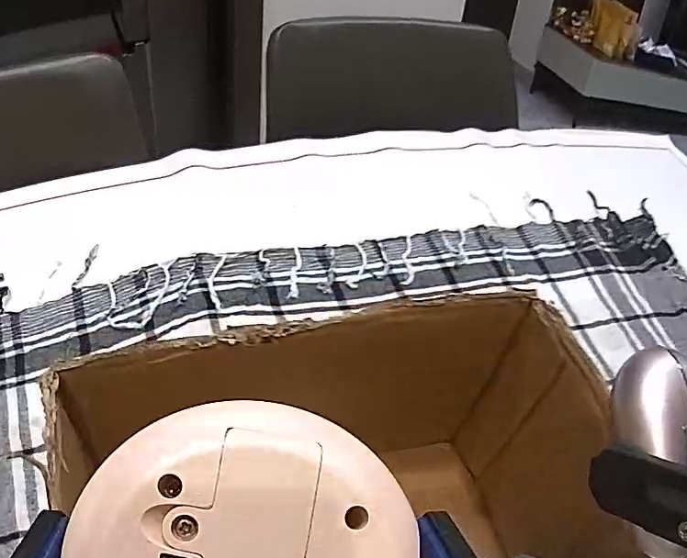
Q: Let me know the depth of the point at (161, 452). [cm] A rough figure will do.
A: Looks like 9 cm.
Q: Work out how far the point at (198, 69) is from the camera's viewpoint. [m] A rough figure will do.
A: 1.56 m or so.
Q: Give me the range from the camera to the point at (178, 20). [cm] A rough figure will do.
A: Estimated at 143 cm.
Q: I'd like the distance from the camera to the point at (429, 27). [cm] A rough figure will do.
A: Maybe 70 cm.
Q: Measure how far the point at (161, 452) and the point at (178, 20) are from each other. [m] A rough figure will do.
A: Close to 1.60 m.
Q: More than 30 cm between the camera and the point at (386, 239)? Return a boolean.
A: True
